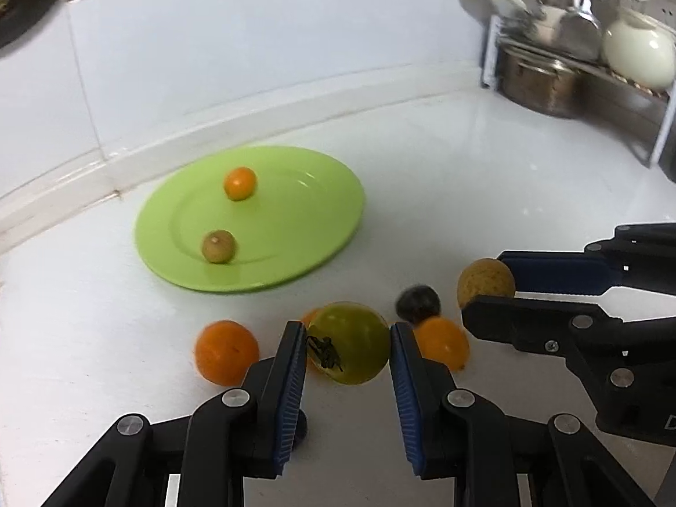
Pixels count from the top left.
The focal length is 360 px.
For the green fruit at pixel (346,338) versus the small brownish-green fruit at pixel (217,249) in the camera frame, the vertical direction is down.
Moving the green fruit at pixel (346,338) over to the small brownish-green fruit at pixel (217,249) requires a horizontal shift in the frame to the left.
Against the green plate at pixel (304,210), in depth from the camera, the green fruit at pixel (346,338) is closer.
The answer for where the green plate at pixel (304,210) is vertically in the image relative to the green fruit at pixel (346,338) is up.
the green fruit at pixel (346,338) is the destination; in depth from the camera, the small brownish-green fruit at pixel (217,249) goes closer
